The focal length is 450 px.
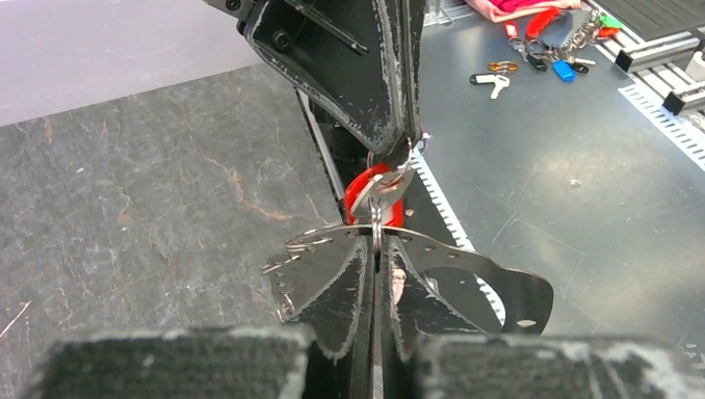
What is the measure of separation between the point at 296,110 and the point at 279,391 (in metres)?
0.690

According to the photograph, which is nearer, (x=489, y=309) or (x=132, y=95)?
(x=489, y=309)

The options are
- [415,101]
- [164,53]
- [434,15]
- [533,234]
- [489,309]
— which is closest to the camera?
[415,101]

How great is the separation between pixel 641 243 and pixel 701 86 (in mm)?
303

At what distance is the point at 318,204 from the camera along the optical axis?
0.586 meters

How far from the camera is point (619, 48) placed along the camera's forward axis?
725 mm

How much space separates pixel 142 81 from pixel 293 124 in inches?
11.89

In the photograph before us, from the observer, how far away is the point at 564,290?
1.570ft

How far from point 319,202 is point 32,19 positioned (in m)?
0.501

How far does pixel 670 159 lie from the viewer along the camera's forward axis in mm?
575

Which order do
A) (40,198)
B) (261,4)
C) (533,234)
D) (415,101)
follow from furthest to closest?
(40,198), (533,234), (261,4), (415,101)

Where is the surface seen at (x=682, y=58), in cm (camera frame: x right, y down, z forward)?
(54.2, -23.2, 69.0)

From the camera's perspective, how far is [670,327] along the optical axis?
0.442 meters

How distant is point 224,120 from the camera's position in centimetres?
70.1

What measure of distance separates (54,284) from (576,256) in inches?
23.97

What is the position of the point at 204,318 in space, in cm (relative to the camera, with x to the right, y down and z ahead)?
(-16.0, 12.9, 50.3)

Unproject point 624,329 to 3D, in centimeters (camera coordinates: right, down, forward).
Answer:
(28.1, 13.5, 44.6)

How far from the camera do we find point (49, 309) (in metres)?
0.529

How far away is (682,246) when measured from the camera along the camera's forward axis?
495 mm

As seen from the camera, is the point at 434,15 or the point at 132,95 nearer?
the point at 132,95

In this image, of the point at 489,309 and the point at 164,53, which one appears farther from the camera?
the point at 164,53

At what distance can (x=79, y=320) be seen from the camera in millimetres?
517

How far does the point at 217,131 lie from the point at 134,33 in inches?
8.56
